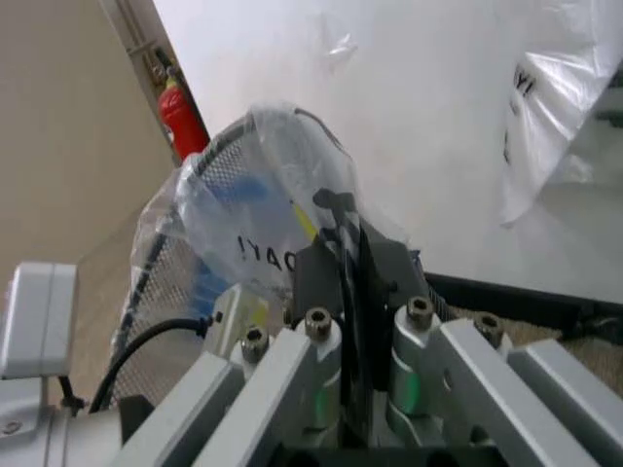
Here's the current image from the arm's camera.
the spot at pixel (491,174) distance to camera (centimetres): 43.7
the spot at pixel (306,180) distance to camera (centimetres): 13.4
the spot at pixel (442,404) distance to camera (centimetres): 7.9
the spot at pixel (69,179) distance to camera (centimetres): 192.7
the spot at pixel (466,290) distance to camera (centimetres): 54.7
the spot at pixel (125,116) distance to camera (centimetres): 213.7
